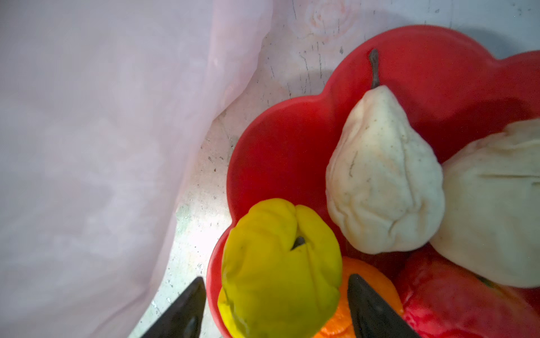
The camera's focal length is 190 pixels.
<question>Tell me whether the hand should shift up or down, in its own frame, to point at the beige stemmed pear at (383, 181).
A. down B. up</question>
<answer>B</answer>
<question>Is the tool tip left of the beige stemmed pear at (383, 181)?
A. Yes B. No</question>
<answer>A</answer>
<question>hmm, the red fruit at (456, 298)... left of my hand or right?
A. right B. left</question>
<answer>A</answer>
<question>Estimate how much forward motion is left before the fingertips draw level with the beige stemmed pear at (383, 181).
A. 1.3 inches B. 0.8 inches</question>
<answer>B</answer>
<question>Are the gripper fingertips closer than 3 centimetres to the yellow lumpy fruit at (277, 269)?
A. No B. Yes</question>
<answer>B</answer>
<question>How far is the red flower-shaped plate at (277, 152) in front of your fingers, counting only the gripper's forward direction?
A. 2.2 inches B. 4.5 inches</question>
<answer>A</answer>
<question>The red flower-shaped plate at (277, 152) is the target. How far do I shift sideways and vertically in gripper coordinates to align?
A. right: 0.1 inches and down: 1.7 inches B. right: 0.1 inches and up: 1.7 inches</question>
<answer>B</answer>
